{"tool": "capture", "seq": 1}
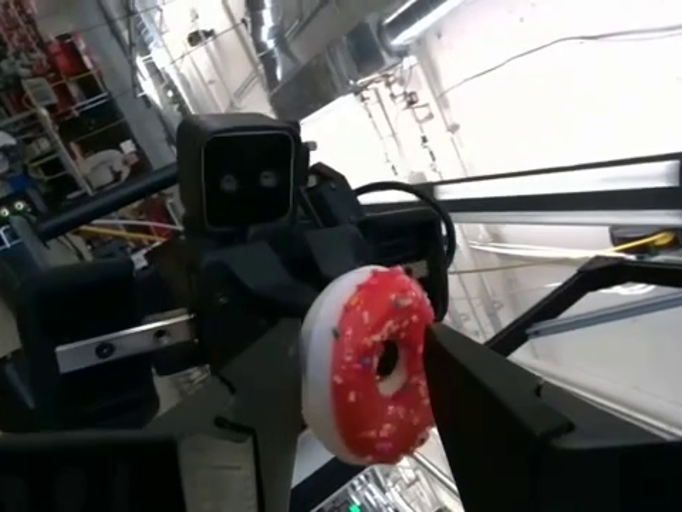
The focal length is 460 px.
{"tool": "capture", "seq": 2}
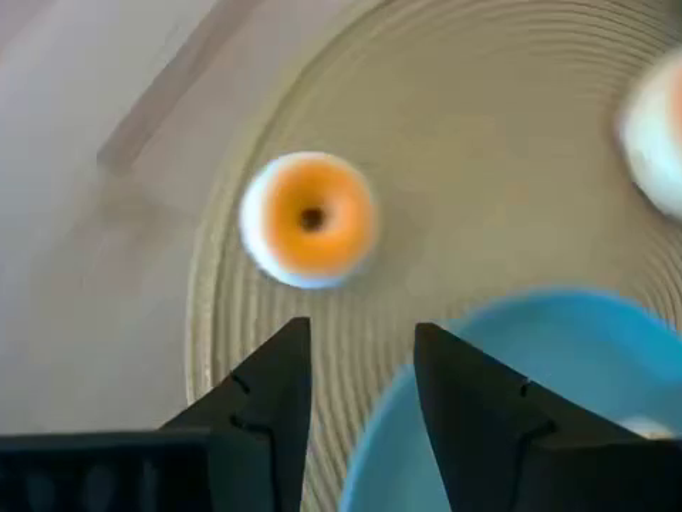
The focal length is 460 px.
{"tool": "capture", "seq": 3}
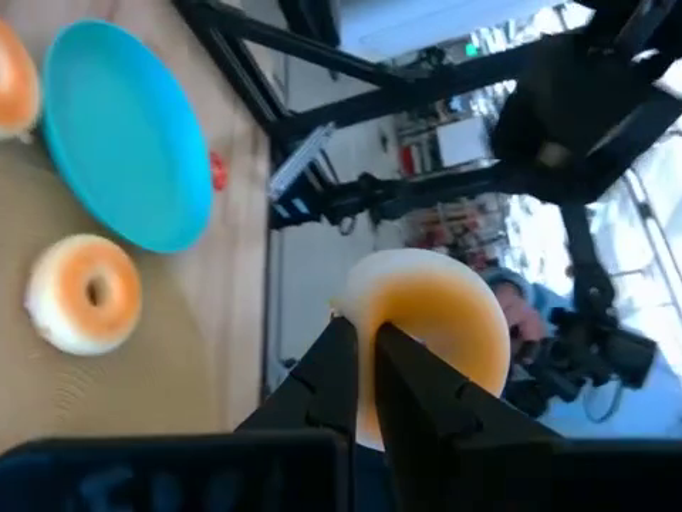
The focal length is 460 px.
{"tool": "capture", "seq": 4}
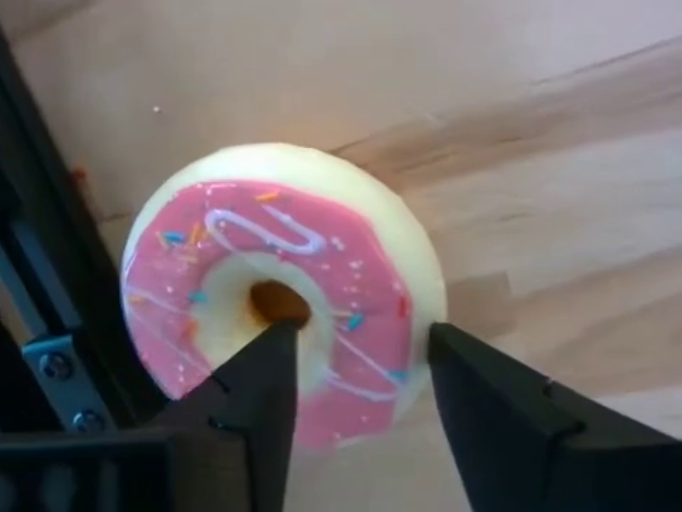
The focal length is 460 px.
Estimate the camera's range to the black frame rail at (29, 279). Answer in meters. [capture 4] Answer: 0.125 metres
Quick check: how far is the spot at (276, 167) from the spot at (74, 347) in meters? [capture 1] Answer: 0.110 metres
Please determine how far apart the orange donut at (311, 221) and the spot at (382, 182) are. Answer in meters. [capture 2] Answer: 0.042 metres
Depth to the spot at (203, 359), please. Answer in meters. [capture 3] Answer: 0.447 metres
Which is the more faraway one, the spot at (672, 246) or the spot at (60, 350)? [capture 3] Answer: the spot at (672, 246)
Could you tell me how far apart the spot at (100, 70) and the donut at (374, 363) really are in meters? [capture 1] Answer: 4.805 metres
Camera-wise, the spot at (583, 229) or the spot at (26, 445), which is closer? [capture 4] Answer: the spot at (26, 445)
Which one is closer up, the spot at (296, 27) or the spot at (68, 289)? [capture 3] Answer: the spot at (68, 289)
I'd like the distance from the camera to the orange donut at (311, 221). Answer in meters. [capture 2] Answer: 0.163 metres
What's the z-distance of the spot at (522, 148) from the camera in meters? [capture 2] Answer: 0.211 metres
